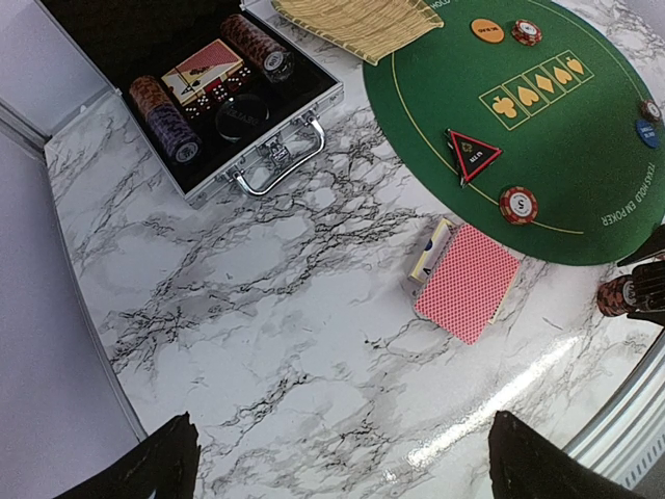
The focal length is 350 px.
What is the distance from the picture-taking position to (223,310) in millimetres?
326

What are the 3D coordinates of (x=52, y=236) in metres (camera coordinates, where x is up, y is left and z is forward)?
(0.026, 0.367, 0.345)

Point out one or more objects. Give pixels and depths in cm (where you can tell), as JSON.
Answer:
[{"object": "cards", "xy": [468, 281], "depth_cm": 28.8}, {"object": "green mat", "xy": [561, 146], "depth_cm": 35.3}, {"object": "triangular marker", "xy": [473, 156], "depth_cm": 34.0}, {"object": "blue disc", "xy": [647, 131]}, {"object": "orange disc", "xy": [487, 29], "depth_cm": 39.6}, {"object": "case", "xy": [301, 115], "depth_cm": 33.8}]

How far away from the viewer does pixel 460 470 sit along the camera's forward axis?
0.926ft

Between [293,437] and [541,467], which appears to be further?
[293,437]

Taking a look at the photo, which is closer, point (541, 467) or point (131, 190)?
point (541, 467)

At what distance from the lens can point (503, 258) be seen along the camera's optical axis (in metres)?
0.291

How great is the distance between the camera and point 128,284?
334mm

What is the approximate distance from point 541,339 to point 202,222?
0.369 m

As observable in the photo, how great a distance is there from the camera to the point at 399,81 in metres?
0.377

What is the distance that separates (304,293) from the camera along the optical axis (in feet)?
1.072

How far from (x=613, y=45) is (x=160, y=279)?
0.772 meters

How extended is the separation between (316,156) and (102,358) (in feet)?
1.076

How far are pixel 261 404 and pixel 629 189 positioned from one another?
501mm

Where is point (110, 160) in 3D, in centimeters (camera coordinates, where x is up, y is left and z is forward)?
(12.1, 28.9, 36.9)

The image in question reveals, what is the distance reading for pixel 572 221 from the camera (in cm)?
33.2

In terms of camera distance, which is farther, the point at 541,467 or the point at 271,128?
the point at 271,128

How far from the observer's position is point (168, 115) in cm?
33.0
